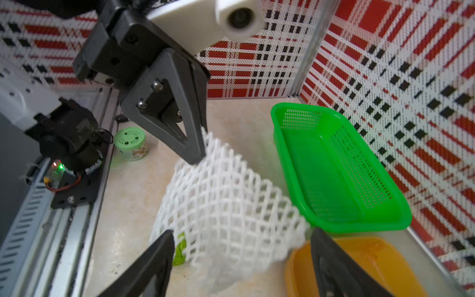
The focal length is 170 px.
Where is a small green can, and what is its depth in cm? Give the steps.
Position in the image: (129, 139)
Endpoints: (127, 128), (135, 160)
Size in the image = √((135 - 127)² + (160 - 128)²) = 33 px
Real size ≈ 7.9 cm
Distance from the camera = focal length × real size / size in the image = 170 × 7.9 / 33 = 40.7 cm
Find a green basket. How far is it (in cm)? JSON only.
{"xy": [347, 196], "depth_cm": 46.7}
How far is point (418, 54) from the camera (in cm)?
42.1
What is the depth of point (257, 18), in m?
0.129
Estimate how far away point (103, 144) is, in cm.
43.5
